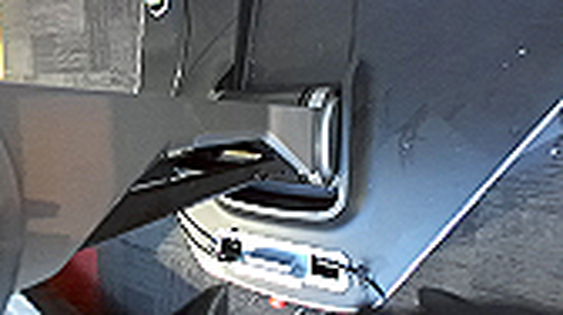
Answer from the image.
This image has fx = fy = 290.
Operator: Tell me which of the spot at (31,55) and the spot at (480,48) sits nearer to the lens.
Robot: the spot at (480,48)
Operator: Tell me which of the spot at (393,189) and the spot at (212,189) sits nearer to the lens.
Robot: the spot at (212,189)
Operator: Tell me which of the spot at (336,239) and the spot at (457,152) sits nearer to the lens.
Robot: the spot at (457,152)
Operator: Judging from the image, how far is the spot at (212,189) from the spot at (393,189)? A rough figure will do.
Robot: 0.26 m
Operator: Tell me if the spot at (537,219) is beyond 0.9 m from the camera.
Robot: nope
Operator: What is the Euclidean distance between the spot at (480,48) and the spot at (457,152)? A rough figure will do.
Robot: 0.12 m
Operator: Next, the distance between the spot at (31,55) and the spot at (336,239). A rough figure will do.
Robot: 1.43 m
